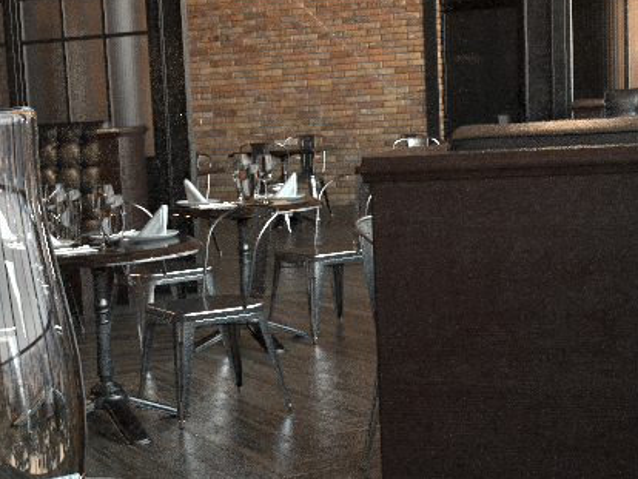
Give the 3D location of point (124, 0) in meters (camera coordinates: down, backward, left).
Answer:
(-1.60, -9.17, 1.31)

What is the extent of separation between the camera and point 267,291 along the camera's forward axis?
9167 mm

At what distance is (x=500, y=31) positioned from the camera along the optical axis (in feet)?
50.6

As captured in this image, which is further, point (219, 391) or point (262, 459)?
point (219, 391)

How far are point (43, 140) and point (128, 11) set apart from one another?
1040 mm

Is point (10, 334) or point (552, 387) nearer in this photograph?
point (10, 334)

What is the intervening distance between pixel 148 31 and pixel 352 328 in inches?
109

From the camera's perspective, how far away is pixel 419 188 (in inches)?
126

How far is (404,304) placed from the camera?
3.25 m

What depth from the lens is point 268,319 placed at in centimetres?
755

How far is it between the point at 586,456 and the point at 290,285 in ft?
20.6

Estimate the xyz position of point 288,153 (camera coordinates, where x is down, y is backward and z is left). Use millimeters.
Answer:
(-822, -13198, 295)

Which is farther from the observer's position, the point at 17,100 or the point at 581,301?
the point at 17,100

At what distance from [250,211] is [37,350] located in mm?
6181

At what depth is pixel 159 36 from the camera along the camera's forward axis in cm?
911

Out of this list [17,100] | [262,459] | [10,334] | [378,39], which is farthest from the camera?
[378,39]

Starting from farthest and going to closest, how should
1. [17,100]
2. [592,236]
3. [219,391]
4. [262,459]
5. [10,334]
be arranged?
1. [17,100]
2. [219,391]
3. [262,459]
4. [592,236]
5. [10,334]

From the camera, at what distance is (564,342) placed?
3.16 metres

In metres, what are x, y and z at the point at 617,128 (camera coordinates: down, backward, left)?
(-0.25, -3.24, -0.67)

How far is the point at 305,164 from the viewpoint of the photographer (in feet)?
47.4

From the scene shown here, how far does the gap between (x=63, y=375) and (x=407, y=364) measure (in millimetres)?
2651

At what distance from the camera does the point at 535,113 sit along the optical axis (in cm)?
860

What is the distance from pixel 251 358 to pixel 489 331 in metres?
3.77
